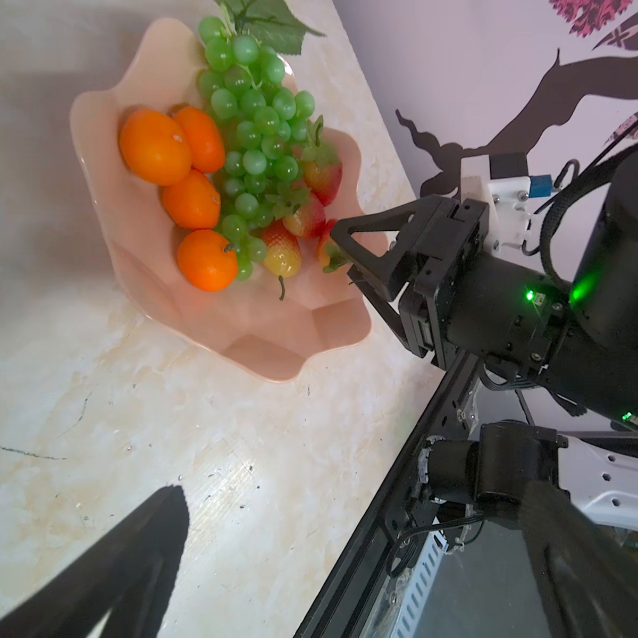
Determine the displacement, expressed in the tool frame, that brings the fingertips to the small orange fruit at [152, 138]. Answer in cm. left: 11.9 cm, up: 7.5 cm and forward: 17.4 cm
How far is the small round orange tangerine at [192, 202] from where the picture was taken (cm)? approximately 25.3 cm
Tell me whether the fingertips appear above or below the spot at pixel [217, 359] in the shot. below
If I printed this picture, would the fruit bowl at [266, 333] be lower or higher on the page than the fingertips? higher
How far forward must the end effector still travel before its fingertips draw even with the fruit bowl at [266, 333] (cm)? approximately 18.2 cm
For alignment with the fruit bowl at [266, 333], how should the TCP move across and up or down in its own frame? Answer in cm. left: 6.5 cm and down: 5.8 cm
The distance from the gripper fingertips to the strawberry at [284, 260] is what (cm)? approximately 23.2 cm
